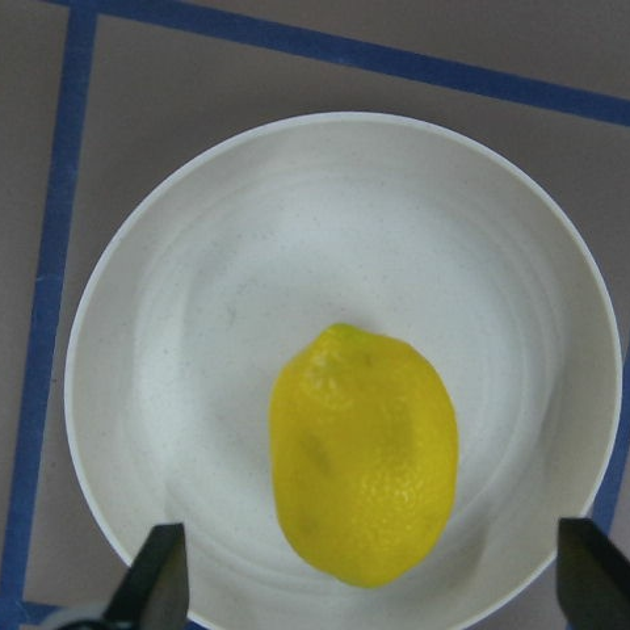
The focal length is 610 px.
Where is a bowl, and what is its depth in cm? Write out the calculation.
Pixel: (386, 223)
Endpoints: (66, 371), (620, 371)
Size in the image = 620 - 66 = 554 px
Actual size ~ 19.4 cm
Depth = focal length * actual size / size in the image = 610 * 19.4 / 554 = 21.4 cm
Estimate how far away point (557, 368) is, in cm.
23.6
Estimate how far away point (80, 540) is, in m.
0.241
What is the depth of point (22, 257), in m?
0.225
